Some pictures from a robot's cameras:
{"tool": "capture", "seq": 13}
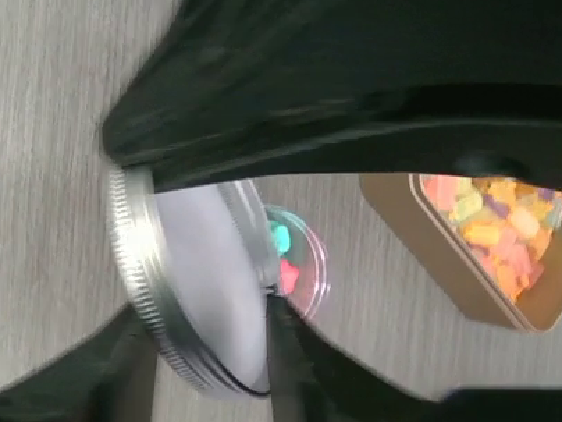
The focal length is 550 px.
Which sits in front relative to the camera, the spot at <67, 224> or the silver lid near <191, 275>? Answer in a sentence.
I'd say the silver lid near <191, 275>.

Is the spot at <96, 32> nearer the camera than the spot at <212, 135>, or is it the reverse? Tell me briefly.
The spot at <212, 135>, by the look of it.

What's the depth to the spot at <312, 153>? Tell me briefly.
Depth: 3.6 inches.

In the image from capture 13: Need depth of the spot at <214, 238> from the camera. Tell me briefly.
6.2 inches or so.

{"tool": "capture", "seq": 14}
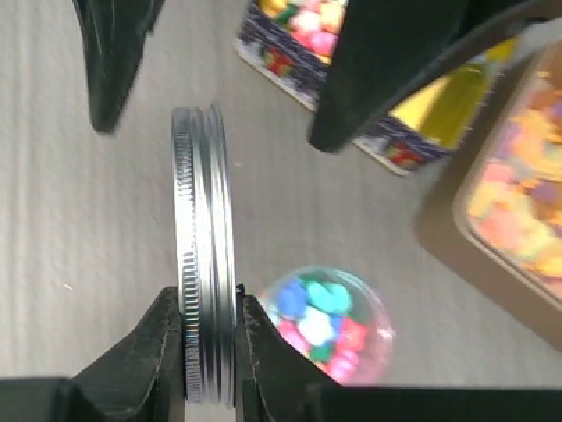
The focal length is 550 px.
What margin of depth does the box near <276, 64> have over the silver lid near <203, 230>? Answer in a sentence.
The box near <276, 64> sits 10.7 inches further back.

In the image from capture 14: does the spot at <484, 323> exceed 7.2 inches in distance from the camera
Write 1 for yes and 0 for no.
1

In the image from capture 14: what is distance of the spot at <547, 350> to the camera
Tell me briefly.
17.2 inches from the camera.

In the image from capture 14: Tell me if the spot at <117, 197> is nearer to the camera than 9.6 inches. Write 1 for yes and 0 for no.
0

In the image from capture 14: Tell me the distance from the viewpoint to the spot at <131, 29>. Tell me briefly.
4.9 inches or so.

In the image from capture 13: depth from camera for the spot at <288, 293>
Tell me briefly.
About 13.7 inches from the camera.

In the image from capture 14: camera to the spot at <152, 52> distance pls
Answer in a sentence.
I'd estimate 15.2 inches.

